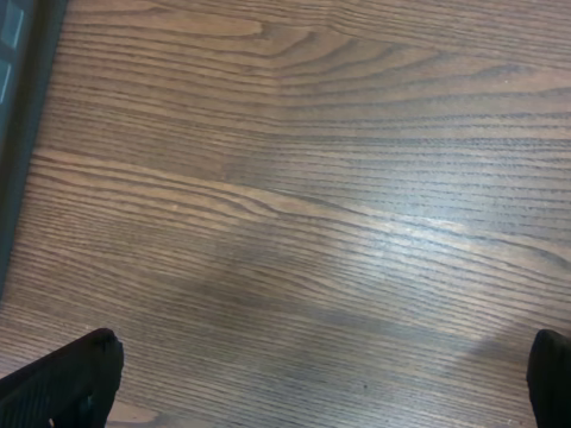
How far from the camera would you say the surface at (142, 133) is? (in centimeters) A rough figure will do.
29 centimetres
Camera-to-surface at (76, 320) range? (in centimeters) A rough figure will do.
28 centimetres
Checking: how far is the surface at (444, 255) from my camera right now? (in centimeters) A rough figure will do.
25 centimetres
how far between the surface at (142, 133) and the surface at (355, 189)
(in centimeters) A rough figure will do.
16 centimetres
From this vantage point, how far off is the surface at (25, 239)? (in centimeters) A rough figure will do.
30 centimetres
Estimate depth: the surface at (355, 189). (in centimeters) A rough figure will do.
26 centimetres
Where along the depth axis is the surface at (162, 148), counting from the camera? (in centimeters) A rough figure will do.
29 centimetres
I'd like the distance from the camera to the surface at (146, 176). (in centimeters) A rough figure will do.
29 centimetres
